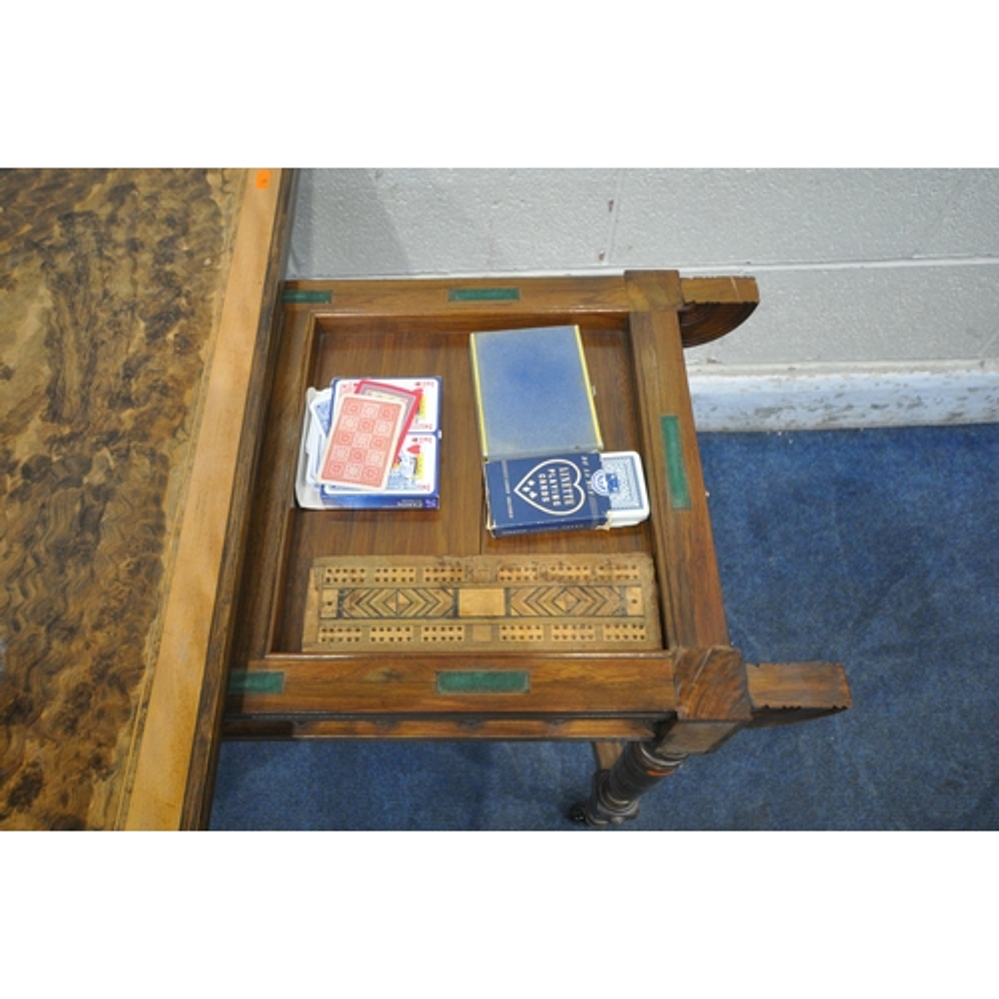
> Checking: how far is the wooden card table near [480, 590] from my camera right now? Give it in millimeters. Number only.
739
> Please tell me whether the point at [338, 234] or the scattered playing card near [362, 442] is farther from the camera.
point at [338, 234]
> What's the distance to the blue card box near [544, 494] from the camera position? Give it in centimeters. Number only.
77.1
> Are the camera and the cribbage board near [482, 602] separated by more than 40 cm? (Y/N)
Y
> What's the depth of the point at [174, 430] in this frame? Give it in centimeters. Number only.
71.7
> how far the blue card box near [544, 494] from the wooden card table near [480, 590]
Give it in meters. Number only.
0.088
